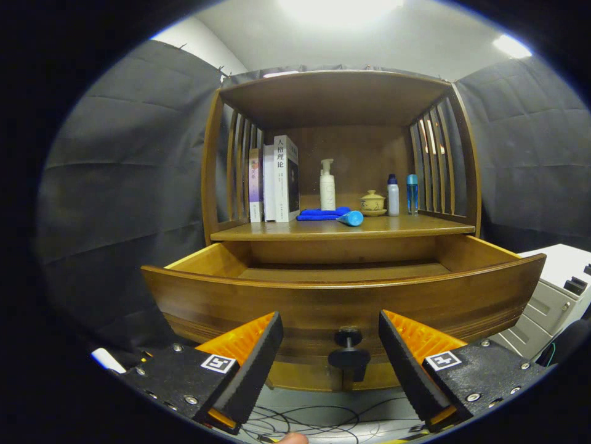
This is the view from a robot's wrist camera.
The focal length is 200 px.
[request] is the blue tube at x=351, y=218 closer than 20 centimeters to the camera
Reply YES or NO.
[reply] NO
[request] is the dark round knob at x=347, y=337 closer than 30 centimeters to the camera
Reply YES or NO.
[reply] YES
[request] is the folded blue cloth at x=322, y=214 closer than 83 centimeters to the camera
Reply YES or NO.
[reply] YES
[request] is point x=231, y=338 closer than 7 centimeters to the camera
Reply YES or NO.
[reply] NO
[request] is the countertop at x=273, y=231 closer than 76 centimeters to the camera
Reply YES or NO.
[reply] YES
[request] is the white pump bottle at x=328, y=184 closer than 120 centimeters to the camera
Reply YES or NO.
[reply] YES
